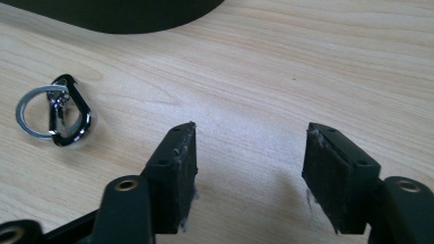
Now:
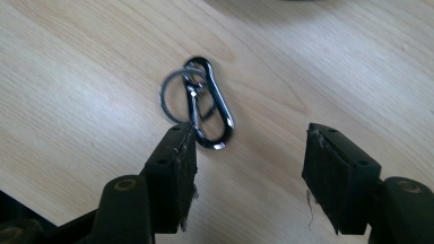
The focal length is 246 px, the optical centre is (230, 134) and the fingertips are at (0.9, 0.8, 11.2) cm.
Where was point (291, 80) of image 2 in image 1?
[159, 83]
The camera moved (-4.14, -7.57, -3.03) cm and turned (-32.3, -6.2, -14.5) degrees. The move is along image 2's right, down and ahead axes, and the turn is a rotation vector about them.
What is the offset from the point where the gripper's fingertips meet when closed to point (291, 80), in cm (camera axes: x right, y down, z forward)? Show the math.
Match in image 1: (159, 83)
Lens distortion: small
Without the rotation = (159, 83) rotated by (32.3, 6.2, 14.5) degrees = (208, -119)
Parallax in y = -119 - 80 = -199 px
Pixels from centre = -119 - 134 = -253 px
Depth = (focal length * move down - pixels from centre * move ahead) / parallax = (246 * (-7.57) - (-253) * (-3.03)) / (-199) = (-1862.22 - 766.59) / (-199) = -2628.81 / (-199) = 13.2 cm
Right of the camera = (x - centre x) * depth / focal length = (291 - 230) * 13.2 / 246 = 3.3 cm
Down from the camera = (y - centre y) * depth / focal length = (80 - 134) * 13.2 / 246 = -2.9 cm
From the fingertips = (right, down, depth) - fingertips = (3.3, -2.9, 13.2) - (0.9, 0.8, 11.2) = (2.4, -3.7, 2.0) cm
If I closed now, would that point be between the fingertips? no
